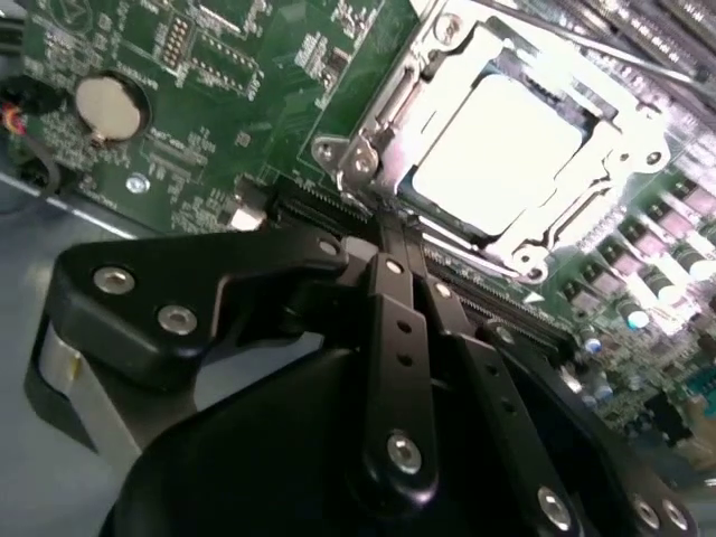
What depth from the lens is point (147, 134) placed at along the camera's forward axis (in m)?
0.150

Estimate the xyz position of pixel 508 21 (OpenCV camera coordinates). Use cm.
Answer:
(4.3, -6.9, 12.3)

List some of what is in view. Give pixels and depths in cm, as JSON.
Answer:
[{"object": "silvery cpu cover", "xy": [614, 139], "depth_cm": 13.8}, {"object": "green motherboard", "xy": [225, 67], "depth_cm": 13.6}]

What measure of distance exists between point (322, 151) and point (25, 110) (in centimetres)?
9.0

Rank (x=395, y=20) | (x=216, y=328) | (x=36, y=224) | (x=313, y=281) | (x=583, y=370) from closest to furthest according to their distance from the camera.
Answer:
(x=216, y=328)
(x=313, y=281)
(x=395, y=20)
(x=36, y=224)
(x=583, y=370)

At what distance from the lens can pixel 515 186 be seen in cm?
14.6

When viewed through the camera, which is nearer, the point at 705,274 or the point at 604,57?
the point at 604,57

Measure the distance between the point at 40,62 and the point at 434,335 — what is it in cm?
14.6

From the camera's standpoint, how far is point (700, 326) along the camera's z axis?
185 millimetres

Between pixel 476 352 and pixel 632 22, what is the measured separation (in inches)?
4.11

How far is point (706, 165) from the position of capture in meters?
0.147

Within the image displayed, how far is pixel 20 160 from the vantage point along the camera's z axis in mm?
154

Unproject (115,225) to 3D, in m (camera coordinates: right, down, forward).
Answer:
(-0.089, -0.015, 0.164)

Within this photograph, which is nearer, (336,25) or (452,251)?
(336,25)

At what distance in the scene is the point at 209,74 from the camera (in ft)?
0.452

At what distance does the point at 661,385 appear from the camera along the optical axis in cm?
20.7

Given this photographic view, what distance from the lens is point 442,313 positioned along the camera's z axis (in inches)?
4.41

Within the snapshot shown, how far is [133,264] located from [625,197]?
0.512 feet
